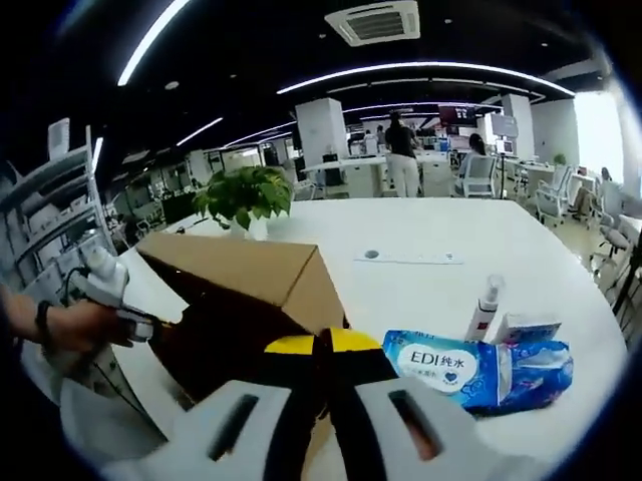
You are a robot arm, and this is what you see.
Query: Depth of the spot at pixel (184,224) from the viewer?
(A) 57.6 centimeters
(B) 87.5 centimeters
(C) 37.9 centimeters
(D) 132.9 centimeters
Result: D
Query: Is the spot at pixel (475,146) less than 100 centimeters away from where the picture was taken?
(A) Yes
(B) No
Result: B
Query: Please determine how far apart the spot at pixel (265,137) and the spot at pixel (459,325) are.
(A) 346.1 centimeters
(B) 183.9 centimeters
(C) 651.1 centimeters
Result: C
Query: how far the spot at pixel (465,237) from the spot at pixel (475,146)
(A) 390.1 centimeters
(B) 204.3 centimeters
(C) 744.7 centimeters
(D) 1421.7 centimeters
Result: B
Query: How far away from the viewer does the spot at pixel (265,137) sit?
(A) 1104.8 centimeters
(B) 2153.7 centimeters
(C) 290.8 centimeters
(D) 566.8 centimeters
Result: D
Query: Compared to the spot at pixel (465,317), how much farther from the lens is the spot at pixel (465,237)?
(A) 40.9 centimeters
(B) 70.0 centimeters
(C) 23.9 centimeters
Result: C
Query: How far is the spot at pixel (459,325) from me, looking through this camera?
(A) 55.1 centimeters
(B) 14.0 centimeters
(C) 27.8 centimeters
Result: C
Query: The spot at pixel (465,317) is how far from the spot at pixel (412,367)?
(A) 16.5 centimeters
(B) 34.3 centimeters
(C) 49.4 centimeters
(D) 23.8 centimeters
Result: A
